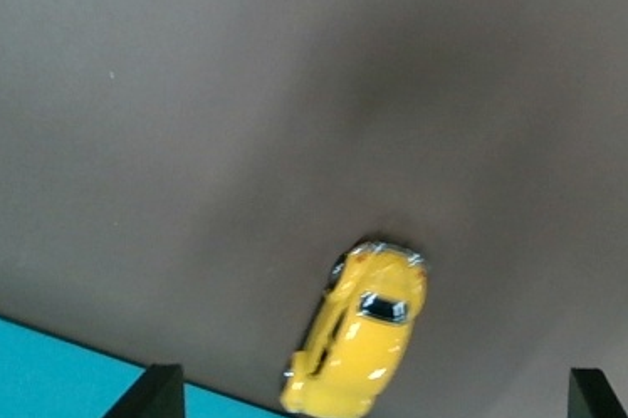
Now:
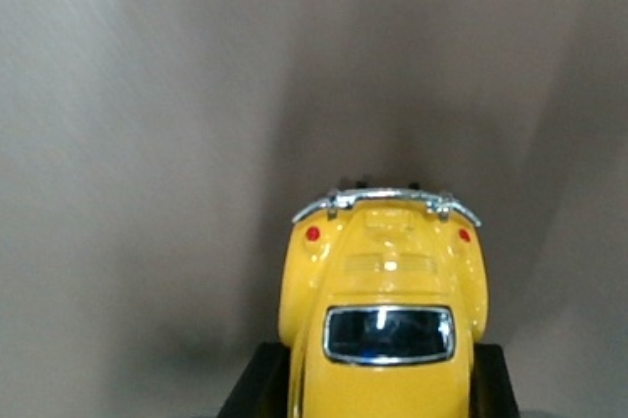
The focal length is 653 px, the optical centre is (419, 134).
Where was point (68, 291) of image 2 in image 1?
[220, 233]
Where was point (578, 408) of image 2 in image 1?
[434, 349]
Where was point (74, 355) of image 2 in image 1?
[211, 262]
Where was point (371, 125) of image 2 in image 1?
[379, 195]
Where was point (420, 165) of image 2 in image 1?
[395, 217]
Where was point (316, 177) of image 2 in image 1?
[347, 211]
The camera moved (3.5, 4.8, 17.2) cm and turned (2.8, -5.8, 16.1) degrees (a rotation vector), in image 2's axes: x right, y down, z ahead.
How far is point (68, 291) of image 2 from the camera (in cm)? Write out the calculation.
Match in image 1: (220, 233)
Lens distortion: small
Corrected for the turn = (220, 233) rotated by (-2.8, 5.8, -16.1) degrees = (327, 305)
Parallax in x = 327 - 68 = 259 px
Pixels from centre = 327 - 419 = -92 px
Depth = (focal length × move right - pixels from centre × move ahead) / parallax = (653 × 3.5 - (-92) × 17.2) / 259 = (2285.5 - (-1582.4)) / 259 = 3867.9 / 259 = 14.9 cm
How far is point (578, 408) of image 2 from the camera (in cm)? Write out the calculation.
Match in image 1: (434, 349)
Lens distortion: small
Corrected for the turn = (434, 349) rotated by (-2.8, 5.8, -16.1) degrees = (566, 365)
Parallax in y = 365 - 408 = -43 px
Pixels from centre = 365 - 134 = 231 px
Depth = (focal length × move down - pixels from centre × move ahead) / parallax = (653 × 4.8 - 231 × 17.2) / (-43) = (3134.4 - 3973.2) / (-43) = -838.8 / (-43) = 19.5 cm
